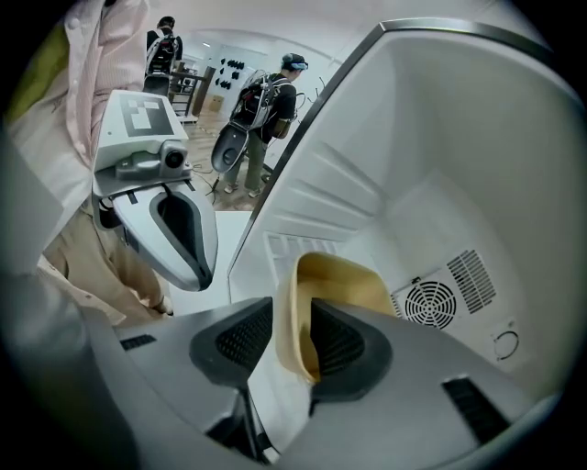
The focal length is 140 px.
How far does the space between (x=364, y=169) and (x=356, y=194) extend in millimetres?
38

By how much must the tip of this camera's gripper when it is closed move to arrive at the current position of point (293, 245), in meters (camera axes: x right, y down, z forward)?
(0.007, -0.034, 0.087)

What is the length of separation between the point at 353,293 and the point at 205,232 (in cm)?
17.8

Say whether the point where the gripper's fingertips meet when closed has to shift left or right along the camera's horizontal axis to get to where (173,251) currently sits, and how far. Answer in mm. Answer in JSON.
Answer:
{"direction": "left", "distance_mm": 84}

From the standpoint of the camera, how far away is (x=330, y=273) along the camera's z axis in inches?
5.89

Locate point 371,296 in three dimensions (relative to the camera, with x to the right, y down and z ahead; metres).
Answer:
(0.098, 0.081, 0.153)

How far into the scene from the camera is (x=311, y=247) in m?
0.217

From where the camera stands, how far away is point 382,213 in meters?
0.219

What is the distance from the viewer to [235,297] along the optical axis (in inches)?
10.33

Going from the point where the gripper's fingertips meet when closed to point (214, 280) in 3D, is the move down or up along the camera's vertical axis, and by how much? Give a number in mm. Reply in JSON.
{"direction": "down", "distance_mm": 66}

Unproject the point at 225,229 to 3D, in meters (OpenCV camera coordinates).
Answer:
(-0.214, -0.010, 0.403)

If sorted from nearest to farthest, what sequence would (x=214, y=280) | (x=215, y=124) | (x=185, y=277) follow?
(x=185, y=277), (x=214, y=280), (x=215, y=124)

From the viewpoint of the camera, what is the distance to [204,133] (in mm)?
2213

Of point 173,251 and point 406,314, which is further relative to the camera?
point 406,314

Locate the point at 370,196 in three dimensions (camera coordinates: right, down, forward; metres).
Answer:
(0.108, -0.050, 0.178)

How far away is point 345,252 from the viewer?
272mm

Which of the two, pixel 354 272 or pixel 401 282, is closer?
pixel 354 272

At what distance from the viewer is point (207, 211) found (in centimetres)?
13.2

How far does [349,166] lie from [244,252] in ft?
0.622

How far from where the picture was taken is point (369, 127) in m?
0.095

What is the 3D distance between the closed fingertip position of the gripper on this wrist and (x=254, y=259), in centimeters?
13.1

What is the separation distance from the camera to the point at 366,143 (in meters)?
0.109

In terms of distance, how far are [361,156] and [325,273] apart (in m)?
0.130

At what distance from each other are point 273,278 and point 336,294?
0.248 ft

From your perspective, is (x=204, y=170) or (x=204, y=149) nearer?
(x=204, y=170)

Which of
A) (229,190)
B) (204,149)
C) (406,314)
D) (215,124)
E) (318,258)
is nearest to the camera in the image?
(318,258)

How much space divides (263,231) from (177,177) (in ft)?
0.388
